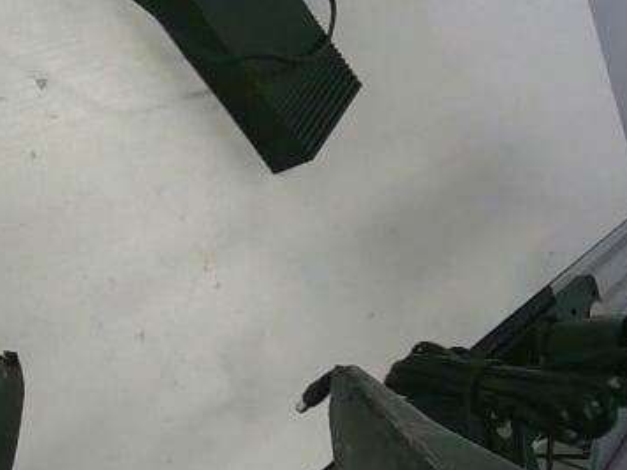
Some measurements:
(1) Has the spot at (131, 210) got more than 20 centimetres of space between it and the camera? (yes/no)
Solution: yes
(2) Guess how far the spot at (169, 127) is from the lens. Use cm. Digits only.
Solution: 35.3
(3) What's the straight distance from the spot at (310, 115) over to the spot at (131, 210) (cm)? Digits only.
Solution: 10.7
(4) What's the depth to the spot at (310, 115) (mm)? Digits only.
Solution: 386
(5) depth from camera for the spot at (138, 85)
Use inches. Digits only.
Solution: 13.5
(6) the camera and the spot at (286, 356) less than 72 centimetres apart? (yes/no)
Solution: yes
